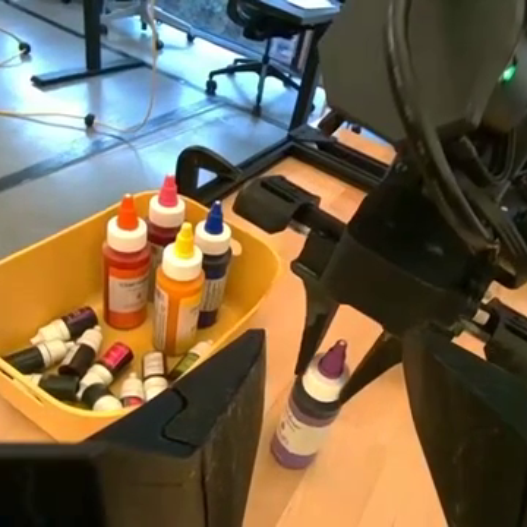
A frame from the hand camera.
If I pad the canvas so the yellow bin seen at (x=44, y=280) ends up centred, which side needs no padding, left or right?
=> right
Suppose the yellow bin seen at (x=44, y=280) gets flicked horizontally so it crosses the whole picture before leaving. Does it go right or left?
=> right
